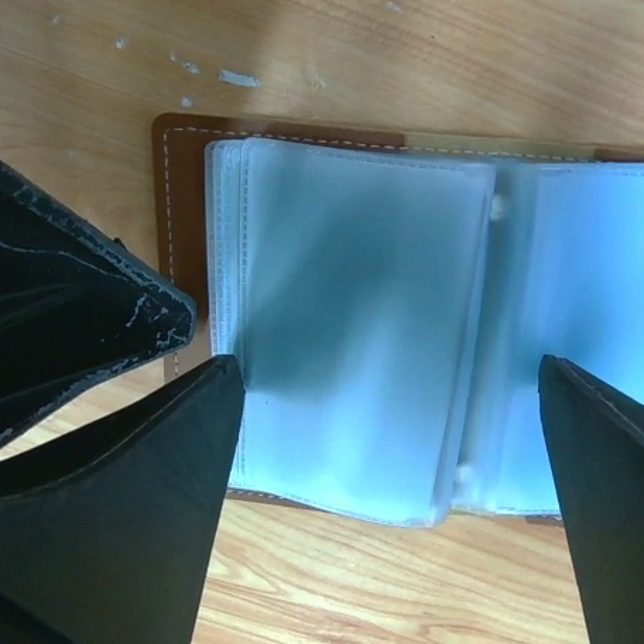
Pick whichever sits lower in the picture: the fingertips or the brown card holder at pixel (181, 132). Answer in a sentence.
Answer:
In the picture, the fingertips appear lower than the brown card holder at pixel (181, 132).
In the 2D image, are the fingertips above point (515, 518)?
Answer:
Yep.
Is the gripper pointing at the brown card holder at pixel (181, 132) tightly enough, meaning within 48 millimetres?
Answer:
Nope.
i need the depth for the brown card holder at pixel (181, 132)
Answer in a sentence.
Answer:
The camera is 140 millimetres from the brown card holder at pixel (181, 132).
